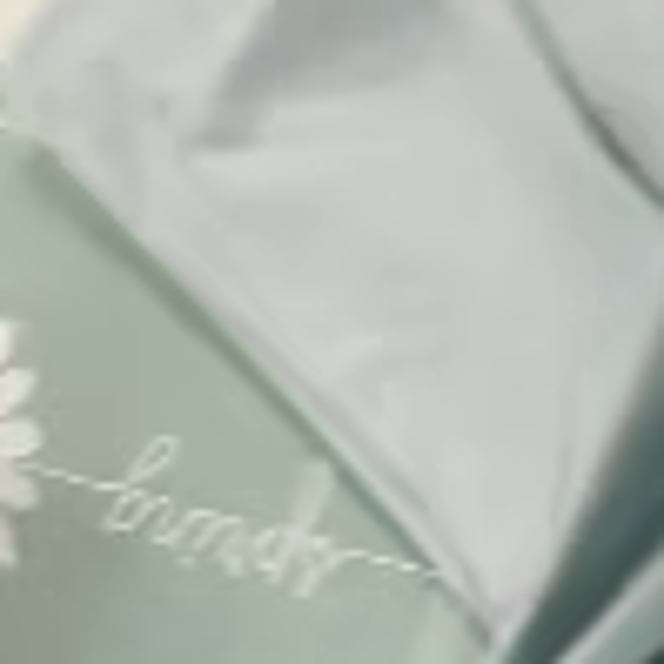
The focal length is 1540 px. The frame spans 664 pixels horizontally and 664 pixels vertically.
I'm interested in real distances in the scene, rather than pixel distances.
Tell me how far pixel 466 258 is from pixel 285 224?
2.60 inches

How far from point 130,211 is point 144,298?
0.094ft

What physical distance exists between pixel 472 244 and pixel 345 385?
5.6 cm

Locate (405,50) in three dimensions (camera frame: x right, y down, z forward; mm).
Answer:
(22, -81, 467)

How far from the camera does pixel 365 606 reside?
44.8cm

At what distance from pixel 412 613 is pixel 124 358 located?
0.143m

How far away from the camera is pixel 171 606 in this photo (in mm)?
493

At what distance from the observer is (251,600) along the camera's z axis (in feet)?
1.554

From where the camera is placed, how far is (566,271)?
1.398 ft

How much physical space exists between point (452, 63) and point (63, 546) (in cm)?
20.8

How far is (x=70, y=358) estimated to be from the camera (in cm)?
53.6

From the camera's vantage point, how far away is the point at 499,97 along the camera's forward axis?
44.7cm

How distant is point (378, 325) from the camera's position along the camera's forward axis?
459mm

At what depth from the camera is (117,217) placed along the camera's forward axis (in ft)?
1.716

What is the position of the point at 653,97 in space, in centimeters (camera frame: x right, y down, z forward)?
(8.4, -6.1, 41.3)

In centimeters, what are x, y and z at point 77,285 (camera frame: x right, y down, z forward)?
(-8.7, -1.5, 53.8)

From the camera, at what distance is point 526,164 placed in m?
0.440

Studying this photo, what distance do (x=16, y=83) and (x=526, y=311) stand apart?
22.5 cm
